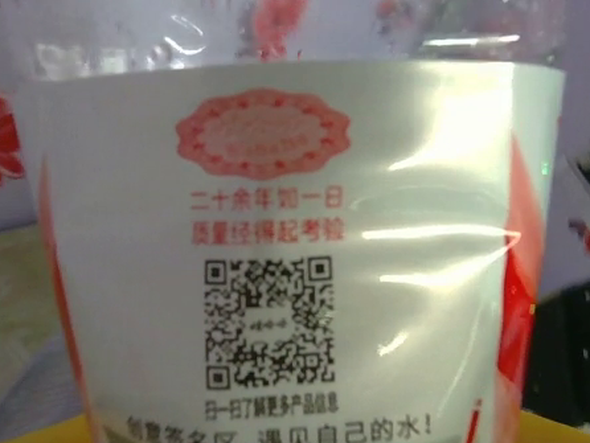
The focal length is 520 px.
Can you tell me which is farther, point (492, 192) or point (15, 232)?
point (15, 232)

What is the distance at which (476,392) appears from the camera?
0.061m

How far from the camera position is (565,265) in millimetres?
712

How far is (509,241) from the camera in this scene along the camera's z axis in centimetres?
6.3

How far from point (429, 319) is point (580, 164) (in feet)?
0.678

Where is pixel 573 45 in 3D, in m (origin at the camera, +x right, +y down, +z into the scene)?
(0.345, -0.218, 0.631)

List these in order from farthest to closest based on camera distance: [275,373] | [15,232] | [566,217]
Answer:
[566,217]
[15,232]
[275,373]

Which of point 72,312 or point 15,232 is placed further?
point 15,232

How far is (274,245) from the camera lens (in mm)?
55

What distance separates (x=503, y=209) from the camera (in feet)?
0.204

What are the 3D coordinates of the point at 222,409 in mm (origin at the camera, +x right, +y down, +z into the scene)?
(-8, 20, 55)

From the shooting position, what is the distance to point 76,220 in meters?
0.061

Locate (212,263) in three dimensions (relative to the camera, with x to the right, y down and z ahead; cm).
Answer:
(-0.9, 0.5, 5.6)

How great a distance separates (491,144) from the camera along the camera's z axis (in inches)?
2.37

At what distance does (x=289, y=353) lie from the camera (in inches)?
2.16

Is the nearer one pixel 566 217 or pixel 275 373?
pixel 275 373

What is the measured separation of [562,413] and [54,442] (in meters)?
0.221

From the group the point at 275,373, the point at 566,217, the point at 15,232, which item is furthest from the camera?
the point at 566,217

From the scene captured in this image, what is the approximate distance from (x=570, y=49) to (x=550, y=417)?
55.7 centimetres

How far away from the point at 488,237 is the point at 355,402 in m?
0.025

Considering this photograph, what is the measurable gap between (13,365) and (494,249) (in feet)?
1.718

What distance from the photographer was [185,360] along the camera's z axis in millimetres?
56
